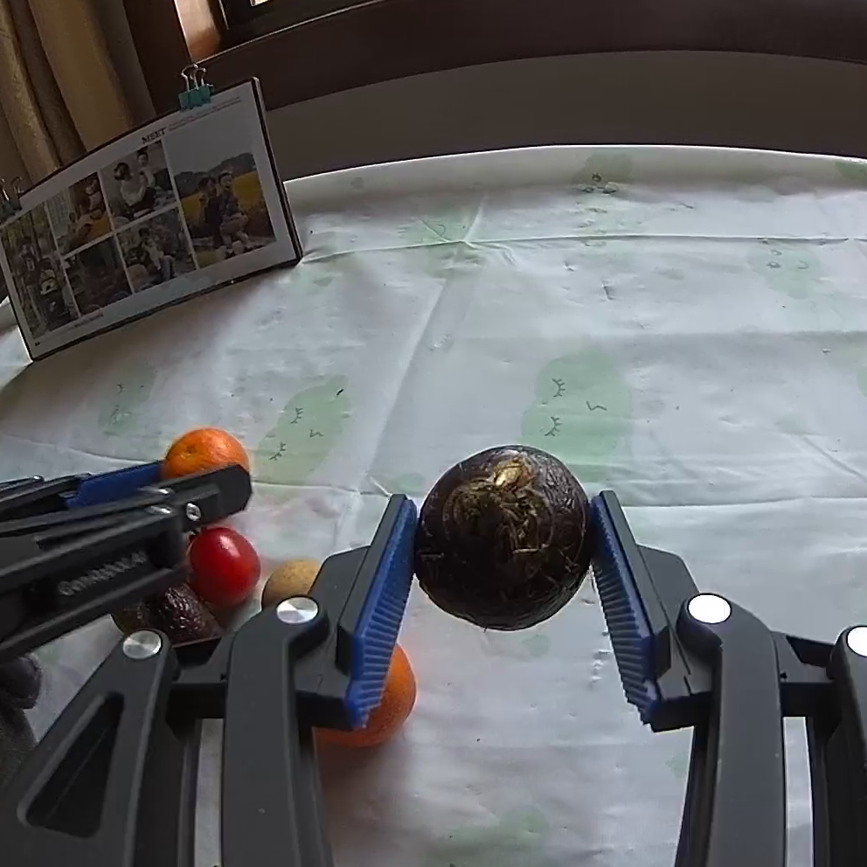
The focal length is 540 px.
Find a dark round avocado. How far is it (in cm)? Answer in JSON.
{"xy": [501, 549], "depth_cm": 10.2}
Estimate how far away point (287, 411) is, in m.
0.245
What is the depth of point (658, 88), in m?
0.573
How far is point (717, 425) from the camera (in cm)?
19.9
